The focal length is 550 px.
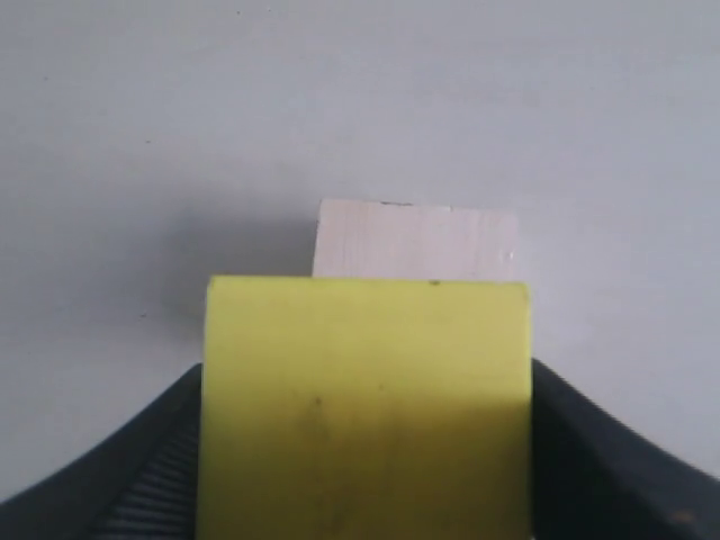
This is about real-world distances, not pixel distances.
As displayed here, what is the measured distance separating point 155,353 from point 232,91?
15.8 cm

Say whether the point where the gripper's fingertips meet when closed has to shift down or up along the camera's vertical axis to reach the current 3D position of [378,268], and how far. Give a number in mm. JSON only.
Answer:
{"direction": "up", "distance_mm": 26}

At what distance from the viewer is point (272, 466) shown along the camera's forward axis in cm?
9.2

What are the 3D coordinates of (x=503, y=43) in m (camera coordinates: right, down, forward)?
(0.080, -0.112, 0.306)

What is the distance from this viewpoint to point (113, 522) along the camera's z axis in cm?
6.7

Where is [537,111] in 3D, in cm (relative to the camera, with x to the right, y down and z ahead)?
(9.7, -7.4, 30.1)

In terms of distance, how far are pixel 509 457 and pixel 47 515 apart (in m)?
0.068

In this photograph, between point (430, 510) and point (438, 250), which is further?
point (438, 250)

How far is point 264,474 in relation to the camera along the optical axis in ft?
0.302

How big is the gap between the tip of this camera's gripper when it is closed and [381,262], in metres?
0.109

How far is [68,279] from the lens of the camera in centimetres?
33.0

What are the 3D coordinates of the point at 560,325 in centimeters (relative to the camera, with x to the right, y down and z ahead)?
(10.6, 4.0, 29.2)

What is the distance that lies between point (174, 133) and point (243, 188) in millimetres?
54

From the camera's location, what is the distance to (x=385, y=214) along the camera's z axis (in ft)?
0.747

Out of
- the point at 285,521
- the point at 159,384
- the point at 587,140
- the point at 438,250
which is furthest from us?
the point at 159,384

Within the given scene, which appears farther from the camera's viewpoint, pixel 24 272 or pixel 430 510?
pixel 24 272

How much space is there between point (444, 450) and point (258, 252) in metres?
0.236

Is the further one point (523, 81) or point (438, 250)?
point (523, 81)

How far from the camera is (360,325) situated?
0.096 metres

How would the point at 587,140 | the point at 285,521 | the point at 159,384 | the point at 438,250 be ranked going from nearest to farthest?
the point at 285,521, the point at 438,250, the point at 587,140, the point at 159,384

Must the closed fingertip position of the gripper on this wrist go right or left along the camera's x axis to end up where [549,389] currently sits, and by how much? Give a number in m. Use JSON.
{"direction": "right", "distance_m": 0.033}

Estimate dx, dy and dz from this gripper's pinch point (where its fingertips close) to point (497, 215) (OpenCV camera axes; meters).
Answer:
(0.054, -0.047, 0.101)

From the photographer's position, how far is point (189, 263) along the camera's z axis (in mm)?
321

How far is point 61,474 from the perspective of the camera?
76 millimetres

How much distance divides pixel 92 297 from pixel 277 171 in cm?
13.1

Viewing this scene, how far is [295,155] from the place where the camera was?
31.7cm

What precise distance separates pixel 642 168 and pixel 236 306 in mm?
264
